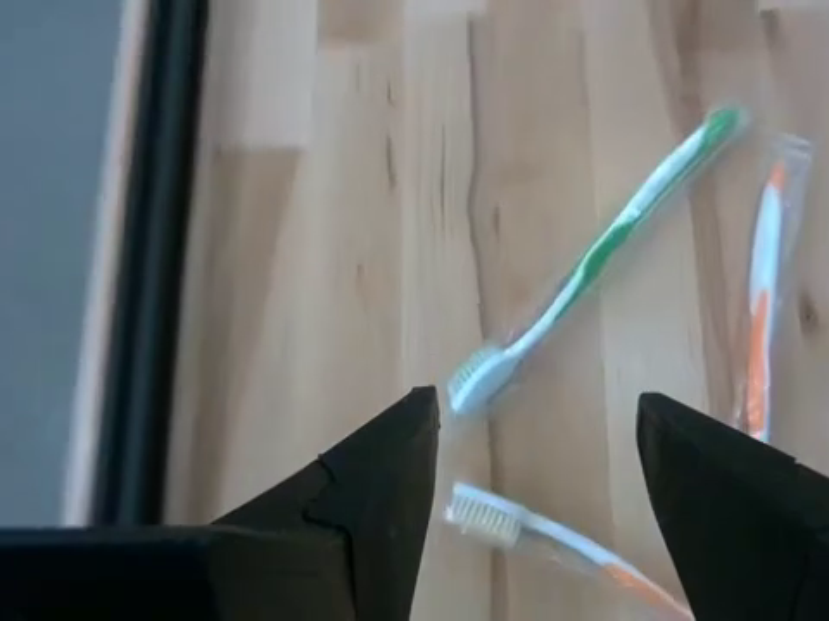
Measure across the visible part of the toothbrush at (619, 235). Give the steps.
Physical size: about 19.4 cm
Edges: (451, 407), (743, 111)
Size in pixels = sqrt((743 - 451)^2 + (407 - 111)^2) = 416 px
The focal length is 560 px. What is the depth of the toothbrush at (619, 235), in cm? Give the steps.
Distance from the camera = focal length * physical size / size in pixels = 560 * 19.4 / 416 = 26.1 cm
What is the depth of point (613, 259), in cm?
25.0
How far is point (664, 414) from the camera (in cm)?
9.4
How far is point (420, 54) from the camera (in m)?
0.269
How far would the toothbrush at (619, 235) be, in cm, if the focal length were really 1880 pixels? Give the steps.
Distance from the camera = focal length * physical size / size in pixels = 1880 * 19.4 / 416 = 87.7 cm
